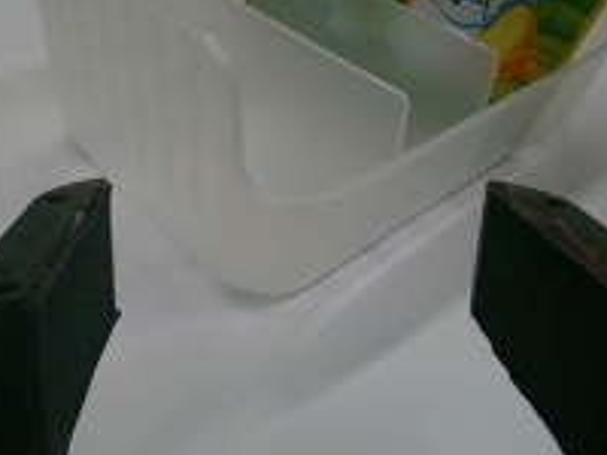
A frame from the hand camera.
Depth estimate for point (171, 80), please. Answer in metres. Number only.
0.181
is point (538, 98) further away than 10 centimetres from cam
Yes.
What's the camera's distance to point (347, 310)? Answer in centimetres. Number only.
22.3
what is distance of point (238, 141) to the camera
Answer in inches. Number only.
6.8
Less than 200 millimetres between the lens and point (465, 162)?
No.
